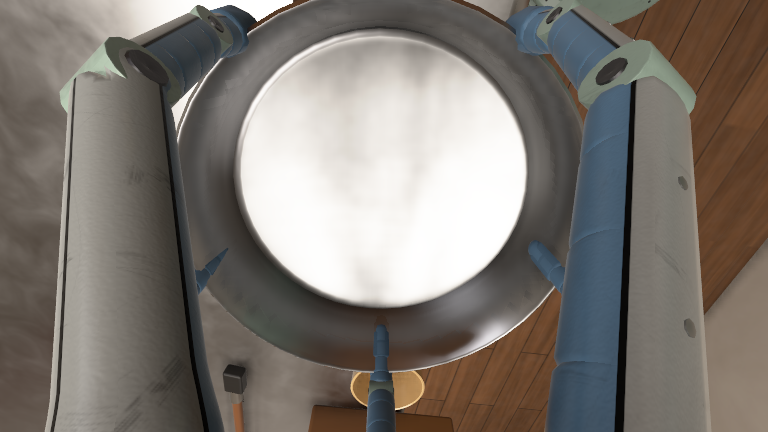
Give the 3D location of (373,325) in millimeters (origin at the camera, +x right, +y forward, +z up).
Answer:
(-6, 214, -67)

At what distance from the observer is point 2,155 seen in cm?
37.8

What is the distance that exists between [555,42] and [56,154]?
48.8cm

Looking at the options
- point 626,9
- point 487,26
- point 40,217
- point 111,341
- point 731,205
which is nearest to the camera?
point 111,341

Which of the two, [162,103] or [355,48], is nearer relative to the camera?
[162,103]

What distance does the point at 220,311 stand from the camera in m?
0.489

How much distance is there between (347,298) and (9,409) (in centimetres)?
77.4

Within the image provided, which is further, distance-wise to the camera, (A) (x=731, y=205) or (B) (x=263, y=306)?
(A) (x=731, y=205)

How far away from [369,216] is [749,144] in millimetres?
1670

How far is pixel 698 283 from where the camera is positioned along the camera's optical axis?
4.5cm

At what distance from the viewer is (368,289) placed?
0.222m

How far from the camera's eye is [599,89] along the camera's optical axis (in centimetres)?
6.5

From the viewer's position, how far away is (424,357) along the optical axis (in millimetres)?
194

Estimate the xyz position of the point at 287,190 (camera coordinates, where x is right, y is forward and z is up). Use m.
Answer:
(-0.053, 0.193, 0.014)

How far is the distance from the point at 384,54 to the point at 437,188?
0.239 feet

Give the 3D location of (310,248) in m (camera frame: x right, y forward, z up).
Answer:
(-0.044, 0.209, -0.019)

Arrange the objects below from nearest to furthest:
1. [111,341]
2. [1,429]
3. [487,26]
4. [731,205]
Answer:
[111,341], [487,26], [1,429], [731,205]

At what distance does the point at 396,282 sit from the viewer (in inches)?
8.65

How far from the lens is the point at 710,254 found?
1.464m

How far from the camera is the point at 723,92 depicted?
45.21 inches

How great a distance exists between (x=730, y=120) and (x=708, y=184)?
0.239 m

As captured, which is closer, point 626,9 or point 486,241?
point 486,241

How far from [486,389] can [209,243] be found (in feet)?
6.777
